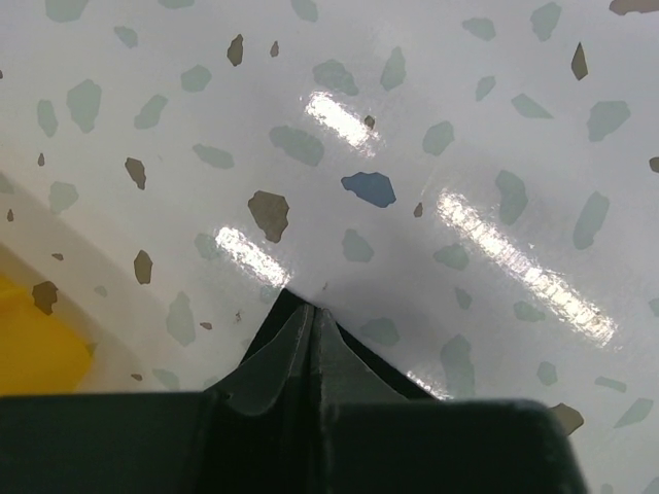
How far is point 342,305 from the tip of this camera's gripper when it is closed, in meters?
0.012

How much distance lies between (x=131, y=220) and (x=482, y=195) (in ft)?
0.440

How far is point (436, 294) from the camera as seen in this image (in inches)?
5.73

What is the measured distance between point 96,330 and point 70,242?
0.128 feet

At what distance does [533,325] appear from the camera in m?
0.142

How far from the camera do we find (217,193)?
15.2cm

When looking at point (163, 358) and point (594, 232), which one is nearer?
point (594, 232)

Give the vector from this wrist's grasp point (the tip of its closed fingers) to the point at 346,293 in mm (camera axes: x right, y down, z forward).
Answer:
(12, -8, 2)

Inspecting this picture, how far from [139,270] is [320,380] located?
112 mm

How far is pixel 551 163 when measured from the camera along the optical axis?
0.132 meters

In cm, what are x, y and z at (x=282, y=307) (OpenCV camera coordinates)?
(-2.1, 2.2, 15.6)

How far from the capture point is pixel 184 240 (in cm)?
15.7

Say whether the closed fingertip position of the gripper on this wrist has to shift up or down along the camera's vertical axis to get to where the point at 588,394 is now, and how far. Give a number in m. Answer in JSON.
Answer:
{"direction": "down", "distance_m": 0.028}

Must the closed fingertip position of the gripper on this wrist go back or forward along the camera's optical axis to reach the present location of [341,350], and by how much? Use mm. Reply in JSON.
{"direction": "back", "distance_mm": 46}

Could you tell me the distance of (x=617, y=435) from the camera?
0.472 ft

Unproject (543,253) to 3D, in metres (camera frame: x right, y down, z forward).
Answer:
(0.071, 0.001, 0.137)

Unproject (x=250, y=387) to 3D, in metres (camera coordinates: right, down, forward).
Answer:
(-0.017, 0.027, 0.079)

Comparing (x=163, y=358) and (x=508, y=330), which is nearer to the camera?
(x=508, y=330)

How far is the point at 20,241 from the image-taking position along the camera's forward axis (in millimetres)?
169

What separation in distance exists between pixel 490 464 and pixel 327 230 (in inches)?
4.74

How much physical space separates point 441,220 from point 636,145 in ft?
0.215

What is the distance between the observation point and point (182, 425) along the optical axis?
33 millimetres

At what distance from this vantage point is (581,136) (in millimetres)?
130

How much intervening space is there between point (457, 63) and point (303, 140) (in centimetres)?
5.8

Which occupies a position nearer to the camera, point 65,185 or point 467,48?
point 467,48
